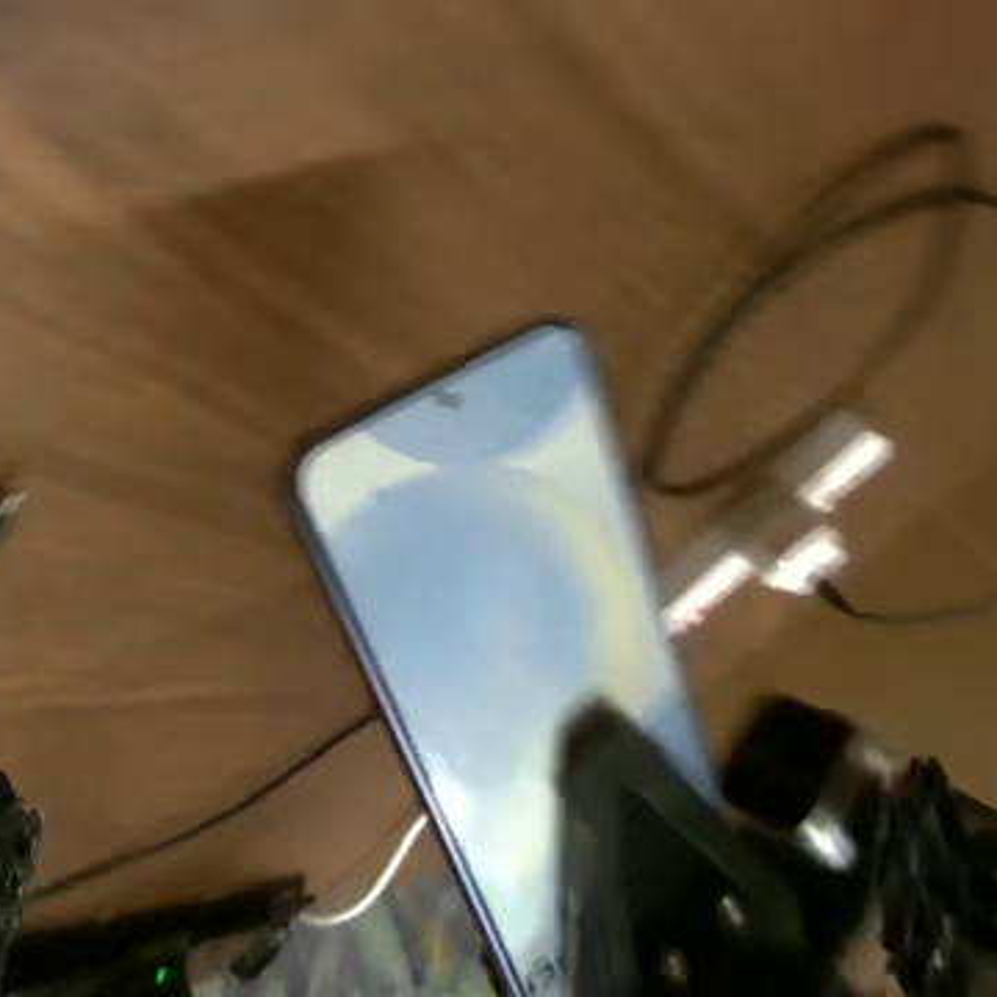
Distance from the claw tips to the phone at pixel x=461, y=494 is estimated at 4 in.
